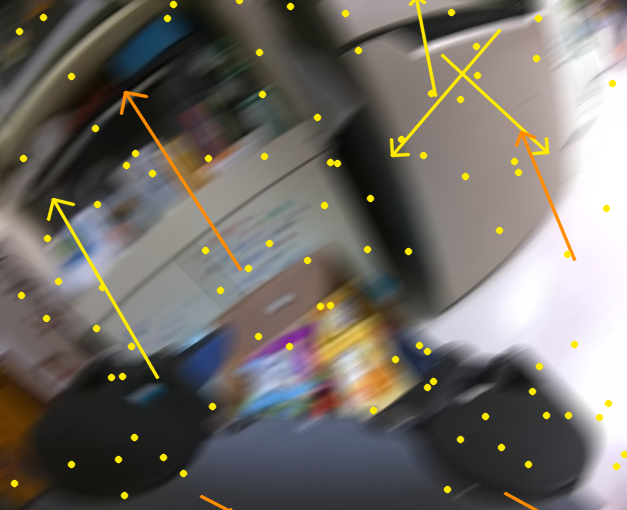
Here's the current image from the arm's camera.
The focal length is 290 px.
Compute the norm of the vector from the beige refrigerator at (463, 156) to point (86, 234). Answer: 63.5 centimeters
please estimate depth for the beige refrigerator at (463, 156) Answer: 40.6 centimeters
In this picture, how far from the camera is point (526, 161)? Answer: 47.2 centimeters
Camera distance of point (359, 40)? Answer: 27.4 centimeters
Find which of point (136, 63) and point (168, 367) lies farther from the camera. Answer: point (136, 63)
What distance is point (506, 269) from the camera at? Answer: 58.9 centimeters
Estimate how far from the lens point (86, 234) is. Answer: 37.9 centimeters
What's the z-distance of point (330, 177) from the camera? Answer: 46.4 centimeters
